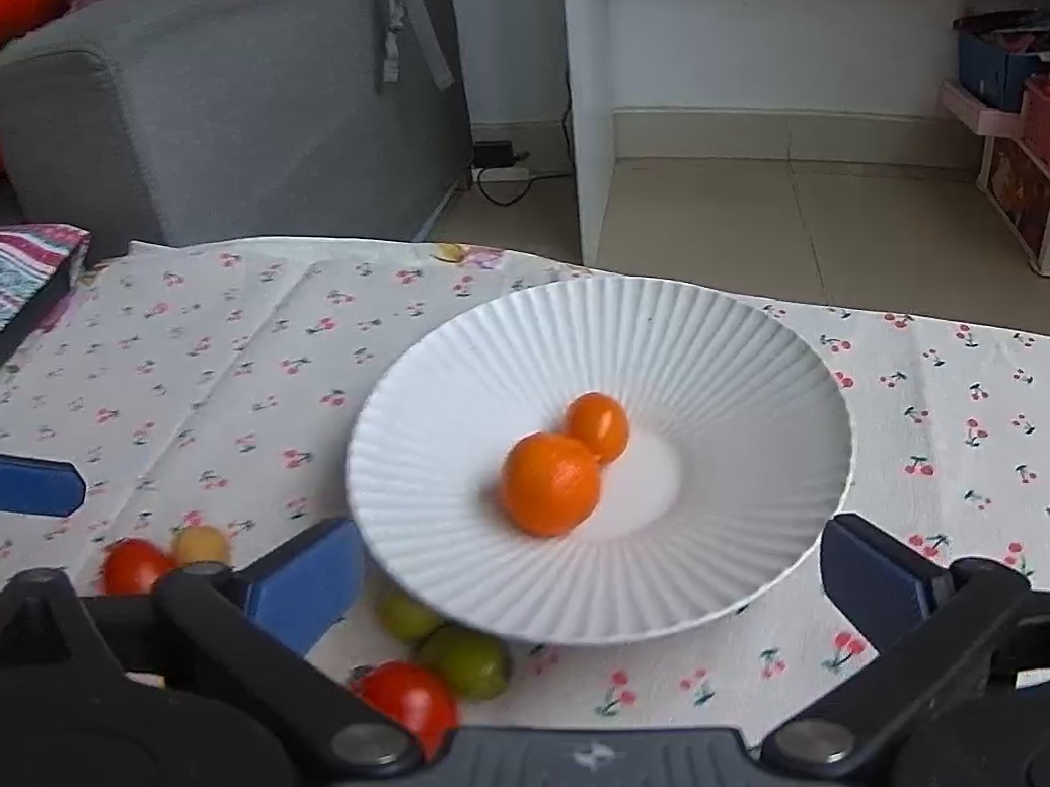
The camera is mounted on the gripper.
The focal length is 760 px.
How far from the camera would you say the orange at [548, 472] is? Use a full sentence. The image puts the orange at [548, 472] at a depth of 29.3 centimetres.
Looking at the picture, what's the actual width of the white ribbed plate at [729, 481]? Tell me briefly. The white ribbed plate at [729, 481] is roughly 20.6 centimetres across.
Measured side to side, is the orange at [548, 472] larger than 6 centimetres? No
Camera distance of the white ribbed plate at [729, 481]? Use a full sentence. The depth of the white ribbed plate at [729, 481] is 31.1 centimetres.
